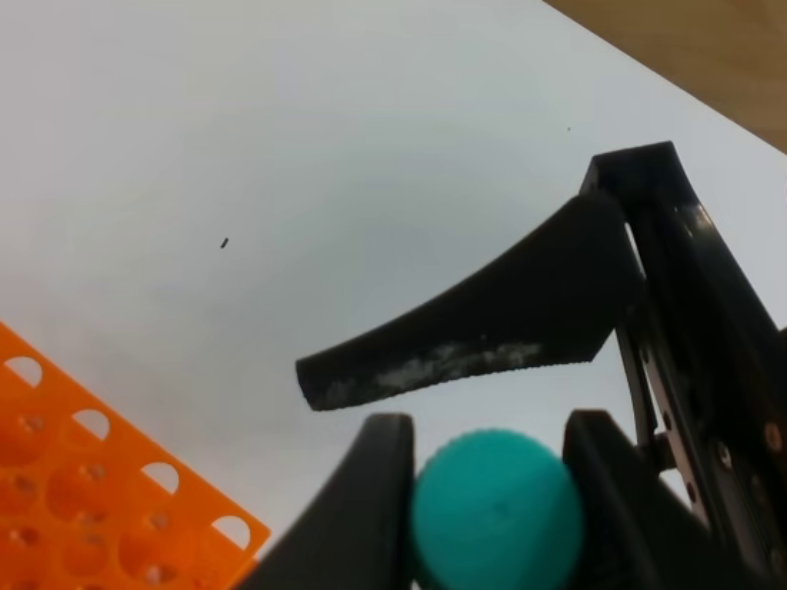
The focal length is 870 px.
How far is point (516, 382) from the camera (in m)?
0.428
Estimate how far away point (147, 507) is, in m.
0.339
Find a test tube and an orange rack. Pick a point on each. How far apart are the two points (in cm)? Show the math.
Test tube: pixel (497, 516), depth ≈ 9.5 cm
Orange rack: pixel (84, 500), depth ≈ 33.2 cm
Offset in the image plane ≈ 15.9 cm
Depth offset = 33.2 - 9.5 = 23.7 cm
Total distance = sqrt(offset in the image plane^2 + depth offset^2) = sqrt(15.9^2 + 23.7^2) = 28.5 cm
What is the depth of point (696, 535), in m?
0.080
